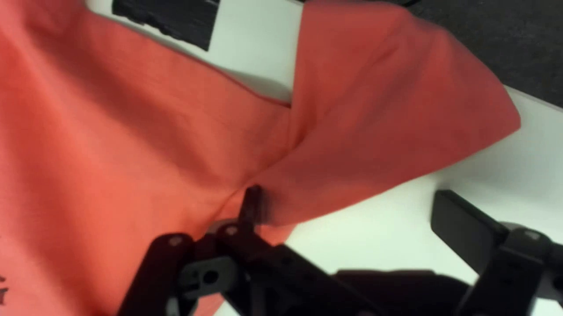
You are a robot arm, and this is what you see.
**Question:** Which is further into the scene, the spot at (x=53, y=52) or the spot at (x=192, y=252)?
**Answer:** the spot at (x=53, y=52)

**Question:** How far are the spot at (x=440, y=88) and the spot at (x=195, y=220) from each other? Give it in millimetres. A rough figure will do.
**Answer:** around 142 millimetres

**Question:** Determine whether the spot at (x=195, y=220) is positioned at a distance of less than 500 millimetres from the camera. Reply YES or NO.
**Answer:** YES

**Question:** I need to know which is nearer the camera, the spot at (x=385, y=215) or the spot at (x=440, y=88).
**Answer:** the spot at (x=440, y=88)

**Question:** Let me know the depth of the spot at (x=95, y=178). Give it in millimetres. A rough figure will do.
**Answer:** around 186 millimetres

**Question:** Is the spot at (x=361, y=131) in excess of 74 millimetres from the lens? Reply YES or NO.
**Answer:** YES

